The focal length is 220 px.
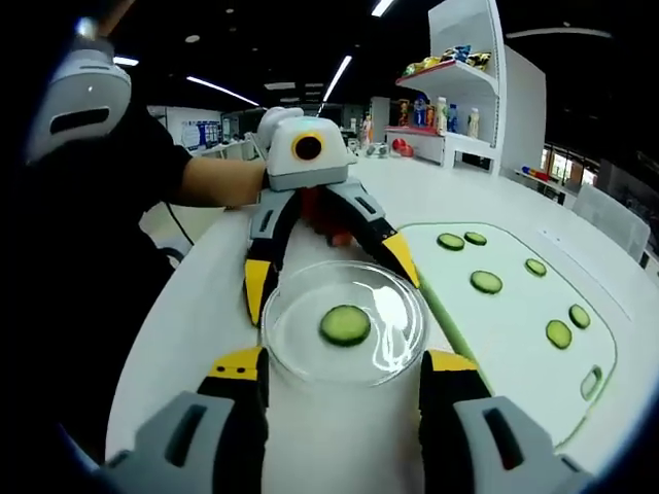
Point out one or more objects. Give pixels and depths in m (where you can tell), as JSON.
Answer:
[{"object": "pale green mat", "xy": [515, 340], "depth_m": 0.111}, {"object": "white table", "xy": [196, 340], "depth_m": 0.121}, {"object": "clear glass petri dish", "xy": [291, 340]}]

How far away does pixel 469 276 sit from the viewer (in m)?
0.178

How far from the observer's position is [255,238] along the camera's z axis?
0.558ft

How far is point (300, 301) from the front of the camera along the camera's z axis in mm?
161

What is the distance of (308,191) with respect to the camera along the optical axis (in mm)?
217

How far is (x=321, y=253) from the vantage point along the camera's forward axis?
0.224 metres

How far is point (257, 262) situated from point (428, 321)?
0.131 m

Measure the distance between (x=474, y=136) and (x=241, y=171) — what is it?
1132 mm

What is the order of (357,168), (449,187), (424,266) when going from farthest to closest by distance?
(357,168) → (449,187) → (424,266)

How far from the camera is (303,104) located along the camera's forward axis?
563.5cm

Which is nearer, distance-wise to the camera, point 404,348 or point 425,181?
point 404,348

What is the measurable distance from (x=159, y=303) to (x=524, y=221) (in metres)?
0.587

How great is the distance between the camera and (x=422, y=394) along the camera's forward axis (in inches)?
3.30

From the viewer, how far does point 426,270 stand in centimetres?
18.9

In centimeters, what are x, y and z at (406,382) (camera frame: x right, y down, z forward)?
(3.8, 7.7, 10.4)

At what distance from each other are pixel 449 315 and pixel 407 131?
1.171 m

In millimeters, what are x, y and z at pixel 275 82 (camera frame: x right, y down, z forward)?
(-1862, -4727, 4648)

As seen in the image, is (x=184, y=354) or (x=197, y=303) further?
(x=197, y=303)
